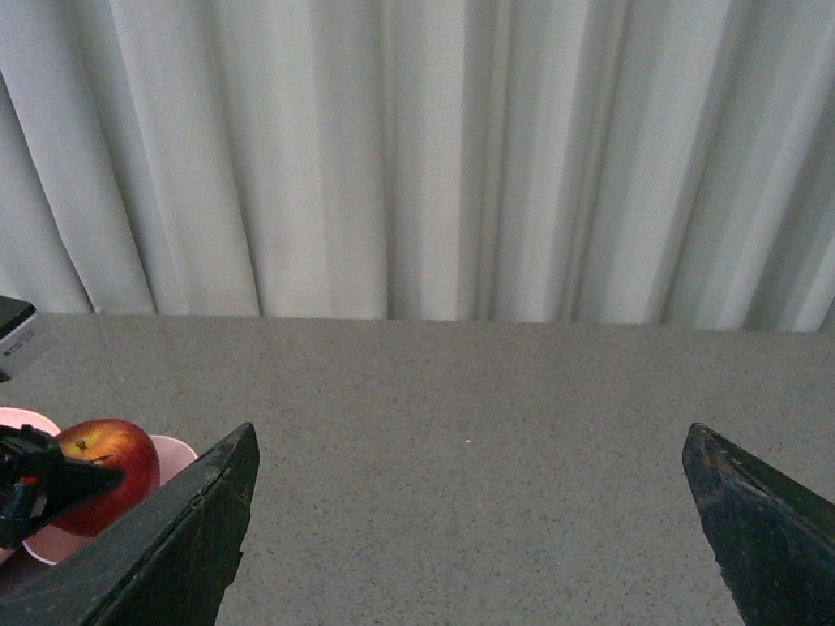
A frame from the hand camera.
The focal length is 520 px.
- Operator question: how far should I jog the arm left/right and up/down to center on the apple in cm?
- 22.3 cm to the left, 19.2 cm down
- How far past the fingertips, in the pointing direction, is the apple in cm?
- 19.7 cm
